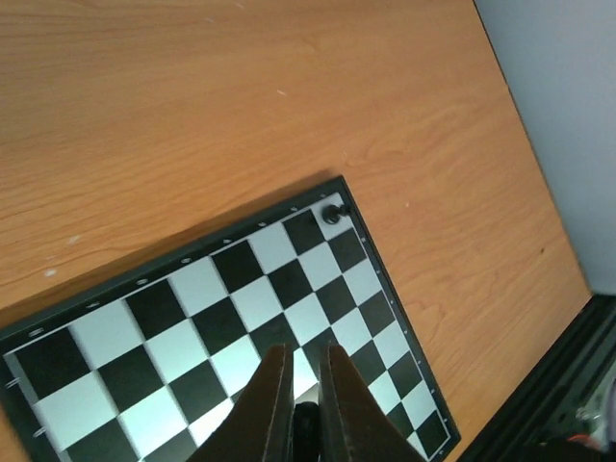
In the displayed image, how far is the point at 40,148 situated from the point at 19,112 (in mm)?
26

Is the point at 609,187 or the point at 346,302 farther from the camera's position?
the point at 609,187

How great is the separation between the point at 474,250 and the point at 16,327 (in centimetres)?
42.8

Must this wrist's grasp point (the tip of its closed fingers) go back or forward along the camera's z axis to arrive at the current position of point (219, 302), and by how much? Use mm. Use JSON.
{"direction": "forward", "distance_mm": 175}

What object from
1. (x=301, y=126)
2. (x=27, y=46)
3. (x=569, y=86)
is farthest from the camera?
(x=569, y=86)

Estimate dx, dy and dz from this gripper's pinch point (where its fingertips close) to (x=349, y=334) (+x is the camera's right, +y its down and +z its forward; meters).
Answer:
(0.038, 0.051, 0.222)

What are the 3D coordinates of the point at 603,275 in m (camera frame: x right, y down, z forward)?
(0.477, 0.068, 0.593)

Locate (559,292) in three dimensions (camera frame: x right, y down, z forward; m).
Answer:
(0.348, 0.081, 0.508)

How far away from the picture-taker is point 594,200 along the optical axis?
0.562m

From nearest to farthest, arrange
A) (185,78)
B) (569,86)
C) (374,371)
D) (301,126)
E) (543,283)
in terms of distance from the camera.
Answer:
1. (185,78)
2. (374,371)
3. (301,126)
4. (543,283)
5. (569,86)

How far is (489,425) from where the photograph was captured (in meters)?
0.407

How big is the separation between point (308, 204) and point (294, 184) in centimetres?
2.7

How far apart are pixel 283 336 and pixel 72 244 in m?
0.160

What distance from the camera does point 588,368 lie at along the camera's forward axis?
19.90 inches

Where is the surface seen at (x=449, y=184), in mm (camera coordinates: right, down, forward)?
(168, -56, 432)

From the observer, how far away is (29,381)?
0.211 m

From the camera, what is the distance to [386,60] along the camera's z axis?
41.4 centimetres

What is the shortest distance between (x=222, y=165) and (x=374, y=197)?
0.508ft

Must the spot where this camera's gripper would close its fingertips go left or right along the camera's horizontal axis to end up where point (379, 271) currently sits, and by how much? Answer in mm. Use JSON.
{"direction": "right", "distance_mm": 68}

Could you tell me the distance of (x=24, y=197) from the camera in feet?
0.777

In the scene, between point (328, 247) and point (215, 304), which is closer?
point (215, 304)

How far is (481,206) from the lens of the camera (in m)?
0.454

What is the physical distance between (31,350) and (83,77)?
0.185 meters

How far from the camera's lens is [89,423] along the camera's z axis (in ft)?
0.727

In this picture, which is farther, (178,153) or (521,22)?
(521,22)

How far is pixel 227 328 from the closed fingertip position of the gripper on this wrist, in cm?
18.6

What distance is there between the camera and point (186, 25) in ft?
1.008
